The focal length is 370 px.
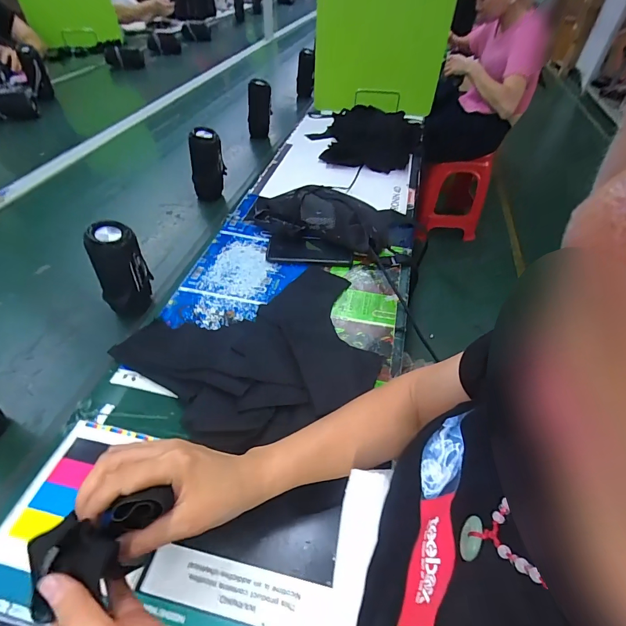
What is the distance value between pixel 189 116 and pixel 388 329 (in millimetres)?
985

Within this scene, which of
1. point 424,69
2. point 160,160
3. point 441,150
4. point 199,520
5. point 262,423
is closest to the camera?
point 199,520

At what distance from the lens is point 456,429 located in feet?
0.841

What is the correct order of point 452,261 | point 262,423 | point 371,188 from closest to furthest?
1. point 262,423
2. point 371,188
3. point 452,261

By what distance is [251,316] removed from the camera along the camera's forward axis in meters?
0.588

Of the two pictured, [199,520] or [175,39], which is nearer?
[199,520]

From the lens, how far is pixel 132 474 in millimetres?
281

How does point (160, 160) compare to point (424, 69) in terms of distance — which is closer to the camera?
point (160, 160)

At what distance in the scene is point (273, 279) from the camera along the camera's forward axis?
65.3 cm

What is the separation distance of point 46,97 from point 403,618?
154.6cm

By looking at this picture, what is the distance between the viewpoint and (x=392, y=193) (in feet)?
2.906

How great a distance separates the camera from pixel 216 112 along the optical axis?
1.044 metres

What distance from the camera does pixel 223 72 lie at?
4.941 feet

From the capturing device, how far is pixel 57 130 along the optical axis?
45.33 inches

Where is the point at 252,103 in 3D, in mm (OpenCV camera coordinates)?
(-163, -569, 992)

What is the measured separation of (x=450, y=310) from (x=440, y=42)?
94.3cm

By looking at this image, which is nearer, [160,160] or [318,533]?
[318,533]

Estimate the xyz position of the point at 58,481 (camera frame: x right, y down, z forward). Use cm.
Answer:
(-27.9, 18.4, 40.1)

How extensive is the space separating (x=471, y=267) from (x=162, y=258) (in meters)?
1.398

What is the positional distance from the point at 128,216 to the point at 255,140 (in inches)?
19.39

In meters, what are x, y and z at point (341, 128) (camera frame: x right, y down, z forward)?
(0.083, -0.530, 1.052)

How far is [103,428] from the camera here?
445mm

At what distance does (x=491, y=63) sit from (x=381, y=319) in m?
1.199
